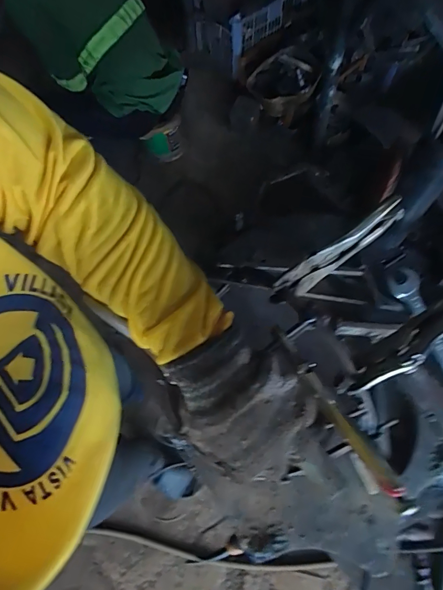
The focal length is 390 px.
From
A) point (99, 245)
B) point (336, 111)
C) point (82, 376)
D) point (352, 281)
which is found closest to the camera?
point (99, 245)

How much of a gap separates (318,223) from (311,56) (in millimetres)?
1285

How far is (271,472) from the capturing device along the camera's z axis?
1.136ft

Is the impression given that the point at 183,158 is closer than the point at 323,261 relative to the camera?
No

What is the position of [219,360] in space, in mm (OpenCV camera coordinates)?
(-2, 52, 305)

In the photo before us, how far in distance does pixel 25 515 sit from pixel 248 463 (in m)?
0.171

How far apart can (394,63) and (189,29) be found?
0.885m

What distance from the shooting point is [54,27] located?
114.9cm

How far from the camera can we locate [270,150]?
1.572 meters

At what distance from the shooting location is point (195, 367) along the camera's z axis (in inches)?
11.81

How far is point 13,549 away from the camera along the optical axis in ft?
0.779

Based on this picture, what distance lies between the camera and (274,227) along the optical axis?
58.6 centimetres

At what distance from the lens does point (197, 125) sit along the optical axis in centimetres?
158.6

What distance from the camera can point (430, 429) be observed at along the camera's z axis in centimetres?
45.7

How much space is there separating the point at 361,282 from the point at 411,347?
0.183 meters

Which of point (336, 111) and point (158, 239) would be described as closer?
point (158, 239)

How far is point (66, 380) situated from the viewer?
13.44 inches

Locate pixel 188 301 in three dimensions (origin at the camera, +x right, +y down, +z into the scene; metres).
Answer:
(-0.026, 0.005, 0.310)

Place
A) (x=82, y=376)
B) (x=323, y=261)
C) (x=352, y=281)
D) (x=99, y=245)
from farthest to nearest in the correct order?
(x=352, y=281), (x=323, y=261), (x=82, y=376), (x=99, y=245)

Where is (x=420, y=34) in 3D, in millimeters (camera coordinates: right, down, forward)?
(788, -1031, 1576)

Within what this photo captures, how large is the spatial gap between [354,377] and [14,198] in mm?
333

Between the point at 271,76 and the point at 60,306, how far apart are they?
5.027 feet
